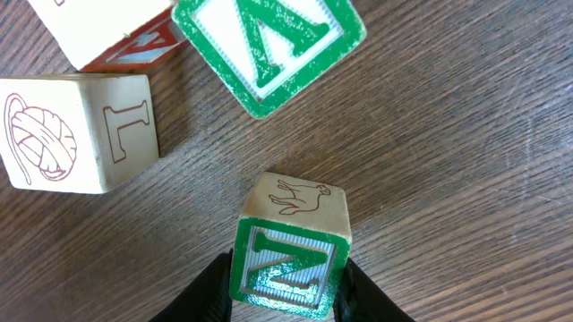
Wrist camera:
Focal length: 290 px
> If the image were rotated 180 degrees, which side of the green-faced cube at (269, 43) would the plain cube at (116, 35) be on, right or left?
right
> Starting your eye at the plain cube at (116, 35) in the image and moving it to the green-faced cube at (269, 43), does your gaze move left or right?
right
